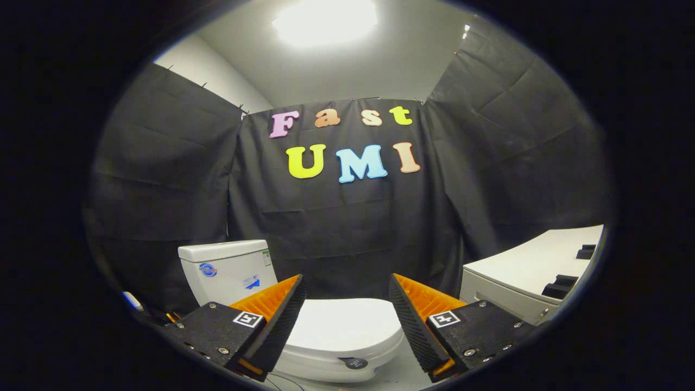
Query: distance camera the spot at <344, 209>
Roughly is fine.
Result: 1.2 metres
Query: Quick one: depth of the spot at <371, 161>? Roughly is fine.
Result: 1.3 metres
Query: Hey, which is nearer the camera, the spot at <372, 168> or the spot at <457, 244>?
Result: the spot at <457, 244>
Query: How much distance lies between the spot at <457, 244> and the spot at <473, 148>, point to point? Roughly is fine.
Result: 0.7 metres
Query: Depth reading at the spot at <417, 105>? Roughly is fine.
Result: 1.5 metres
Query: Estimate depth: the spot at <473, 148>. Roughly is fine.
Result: 0.9 metres
